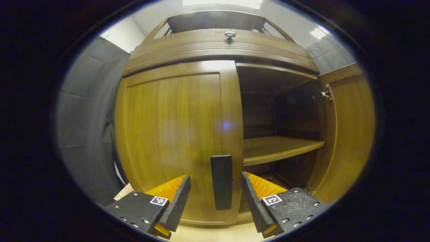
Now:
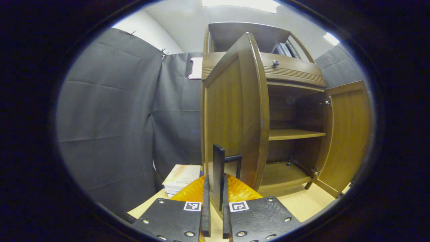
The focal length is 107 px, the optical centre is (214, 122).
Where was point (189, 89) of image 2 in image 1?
hidden
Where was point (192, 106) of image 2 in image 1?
hidden
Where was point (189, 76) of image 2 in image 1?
hidden
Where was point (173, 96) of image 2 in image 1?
hidden
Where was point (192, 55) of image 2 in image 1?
hidden
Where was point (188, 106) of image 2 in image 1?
hidden
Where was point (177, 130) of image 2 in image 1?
hidden
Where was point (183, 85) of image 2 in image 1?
hidden
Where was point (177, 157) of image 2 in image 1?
hidden
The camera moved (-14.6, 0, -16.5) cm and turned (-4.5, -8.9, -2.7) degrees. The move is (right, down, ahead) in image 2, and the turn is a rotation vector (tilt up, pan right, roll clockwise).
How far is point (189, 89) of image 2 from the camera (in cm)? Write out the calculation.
Same point in image 1: hidden, so can't triangulate
Estimated depth ≈ 78.8 cm
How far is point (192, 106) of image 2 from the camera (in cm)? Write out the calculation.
Same point in image 1: hidden, so can't triangulate
Estimated depth ≈ 79.5 cm
